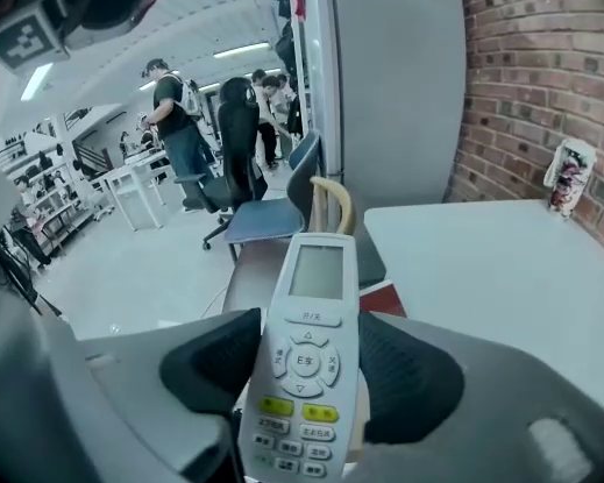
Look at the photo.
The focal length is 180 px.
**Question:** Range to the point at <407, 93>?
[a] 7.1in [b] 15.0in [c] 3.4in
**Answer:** b

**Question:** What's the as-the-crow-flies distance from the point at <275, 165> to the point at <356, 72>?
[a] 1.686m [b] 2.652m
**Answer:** b

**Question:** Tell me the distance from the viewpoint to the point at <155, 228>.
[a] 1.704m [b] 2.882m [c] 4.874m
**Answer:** a

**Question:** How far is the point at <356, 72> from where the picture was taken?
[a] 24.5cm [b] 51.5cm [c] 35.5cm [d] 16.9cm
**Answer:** c

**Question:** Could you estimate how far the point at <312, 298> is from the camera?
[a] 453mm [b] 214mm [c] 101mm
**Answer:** c

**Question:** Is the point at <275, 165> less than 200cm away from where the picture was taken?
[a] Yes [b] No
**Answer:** b

